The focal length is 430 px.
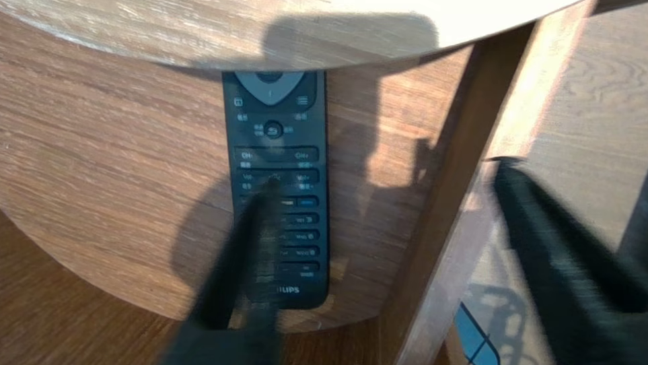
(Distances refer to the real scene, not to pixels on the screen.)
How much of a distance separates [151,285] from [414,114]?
182 mm

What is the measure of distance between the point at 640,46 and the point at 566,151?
0.568 feet

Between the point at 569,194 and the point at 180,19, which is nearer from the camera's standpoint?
the point at 180,19

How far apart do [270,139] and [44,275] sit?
158 mm

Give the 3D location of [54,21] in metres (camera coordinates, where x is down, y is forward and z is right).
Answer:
(-0.047, 0.121, -0.078)

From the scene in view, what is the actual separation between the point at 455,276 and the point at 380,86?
0.332 feet

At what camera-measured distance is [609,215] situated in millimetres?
676

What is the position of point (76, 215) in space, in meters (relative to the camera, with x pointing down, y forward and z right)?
(0.020, 0.250, -0.146)

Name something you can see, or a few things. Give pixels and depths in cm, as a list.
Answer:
- open drawer (50, 149): 24.2 cm

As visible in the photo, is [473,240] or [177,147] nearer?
[473,240]

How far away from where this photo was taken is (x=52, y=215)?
0.251m

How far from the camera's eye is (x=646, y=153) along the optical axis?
2.107 feet

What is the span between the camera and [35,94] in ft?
0.772

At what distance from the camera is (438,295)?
16.8 cm

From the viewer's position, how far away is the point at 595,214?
2.232 ft

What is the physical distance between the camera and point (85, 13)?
119 millimetres

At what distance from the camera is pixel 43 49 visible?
228 mm
